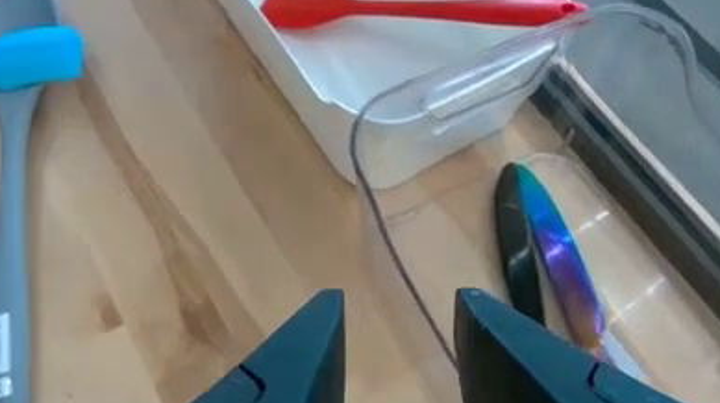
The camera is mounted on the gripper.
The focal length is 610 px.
<question>Which edge of the image, right or left, should be trimmed inward to remove the red spatula located at (302, 6) while keeping the slim teal-handled utensil located at (26, 58)?</question>
<answer>right</answer>
<question>Which direction, left or right from the camera's perspective, does the red spatula located at (302, 6) travel if someone pushes it directly toward the slim teal-handled utensil located at (26, 58)?</question>
<answer>left</answer>
